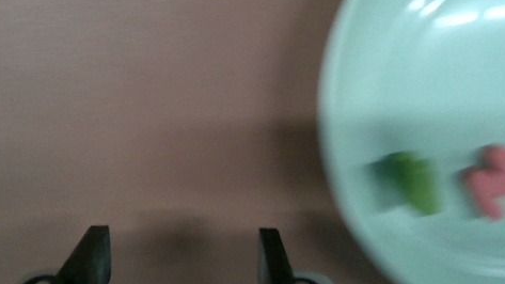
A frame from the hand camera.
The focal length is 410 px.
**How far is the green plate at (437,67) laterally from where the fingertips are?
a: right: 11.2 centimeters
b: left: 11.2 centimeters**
a: right: 11.2 centimeters

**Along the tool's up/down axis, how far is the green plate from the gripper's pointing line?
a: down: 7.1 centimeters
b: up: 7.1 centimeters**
b: up: 7.1 centimeters

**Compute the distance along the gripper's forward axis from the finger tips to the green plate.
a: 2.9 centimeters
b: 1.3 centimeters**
a: 2.9 centimeters

